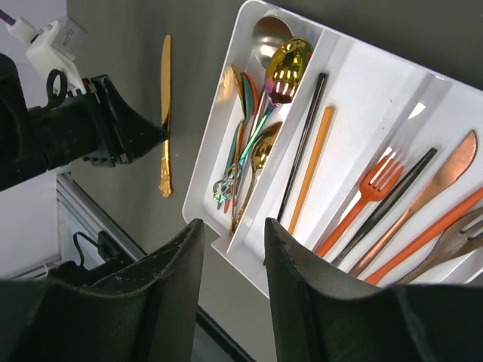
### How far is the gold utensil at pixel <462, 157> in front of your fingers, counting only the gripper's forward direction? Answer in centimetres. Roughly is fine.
7

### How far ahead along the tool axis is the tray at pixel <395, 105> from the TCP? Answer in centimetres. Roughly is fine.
12

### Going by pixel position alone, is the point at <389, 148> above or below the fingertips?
above

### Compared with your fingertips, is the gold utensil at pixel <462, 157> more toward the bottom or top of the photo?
top

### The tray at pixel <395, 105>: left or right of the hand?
right

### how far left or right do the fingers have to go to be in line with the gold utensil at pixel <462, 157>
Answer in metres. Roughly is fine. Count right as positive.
0.17

